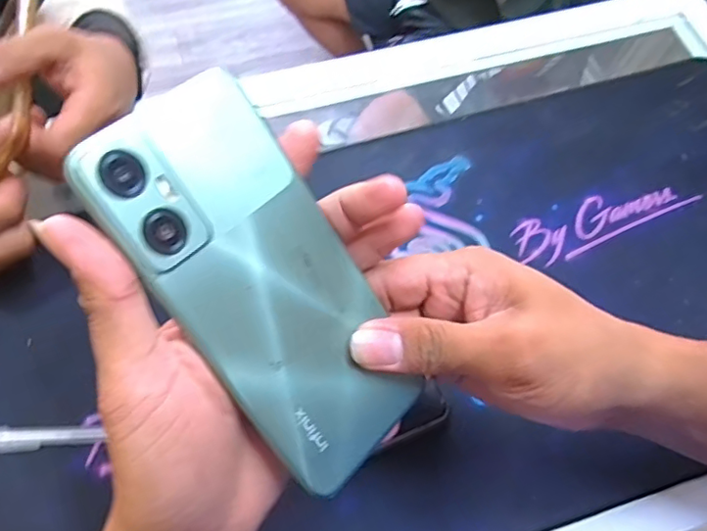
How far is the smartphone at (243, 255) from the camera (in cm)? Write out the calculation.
Opposite edges: (137, 103), (376, 448)
True span parallel to the image plane ≈ 16.5 cm
Span in pixels = √((376 − 137)² + (448 − 103)²) = 420 px
Focal length ≈ 570 px
Depth = focal length × true span ÷ span in pixels = 570 × 16.5 ÷ 420 = 22.4 cm
